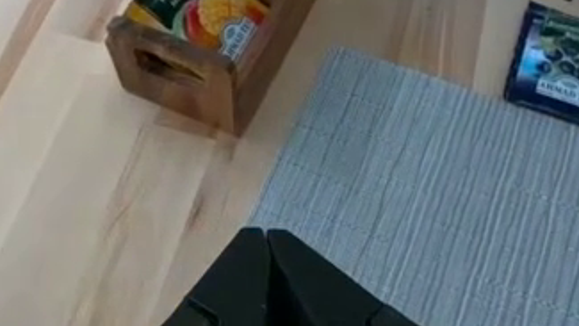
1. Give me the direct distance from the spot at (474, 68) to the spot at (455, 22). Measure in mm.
Looks like 35 mm.
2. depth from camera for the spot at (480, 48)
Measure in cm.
36.3 cm.
